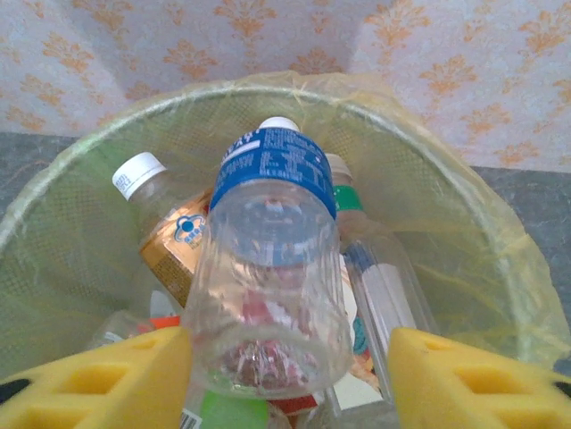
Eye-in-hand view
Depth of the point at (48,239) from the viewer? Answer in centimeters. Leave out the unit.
19.3
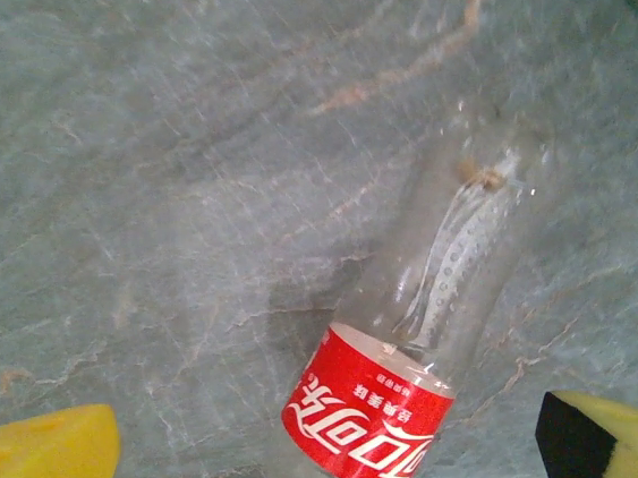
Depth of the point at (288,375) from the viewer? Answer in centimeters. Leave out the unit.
23.1
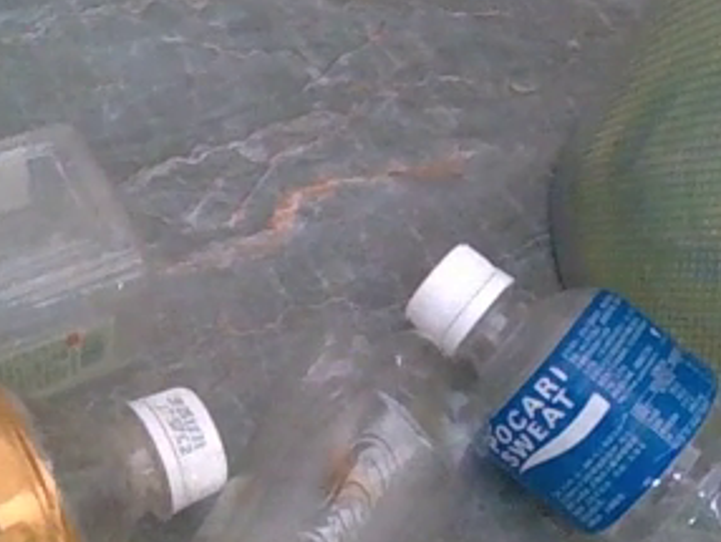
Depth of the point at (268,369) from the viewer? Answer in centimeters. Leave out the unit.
31.6
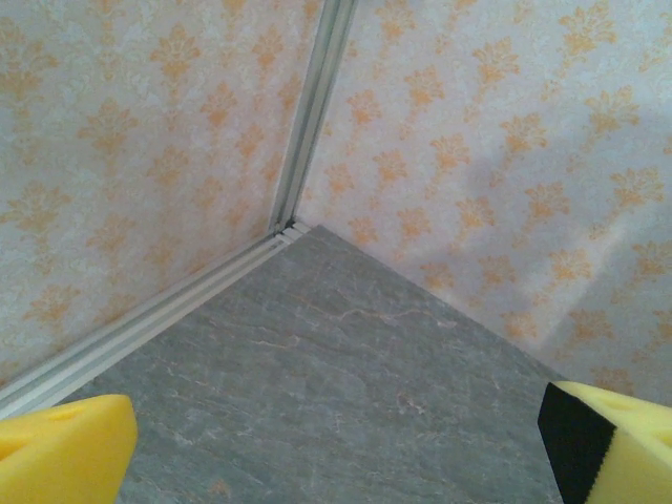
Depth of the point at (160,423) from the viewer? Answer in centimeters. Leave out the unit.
40.2
